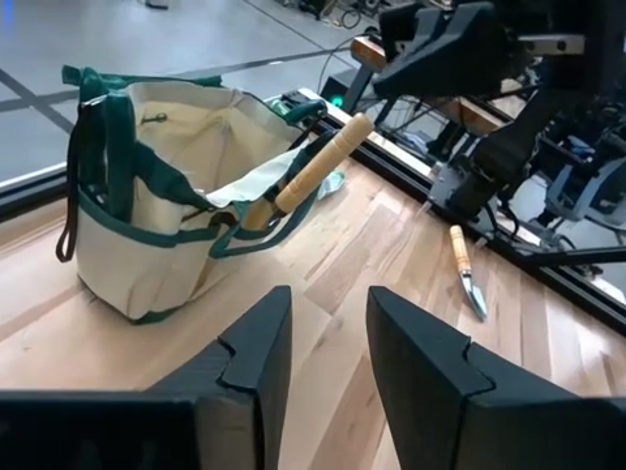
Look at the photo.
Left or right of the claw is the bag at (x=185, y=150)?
left

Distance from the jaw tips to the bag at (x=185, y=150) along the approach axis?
32.5 centimetres

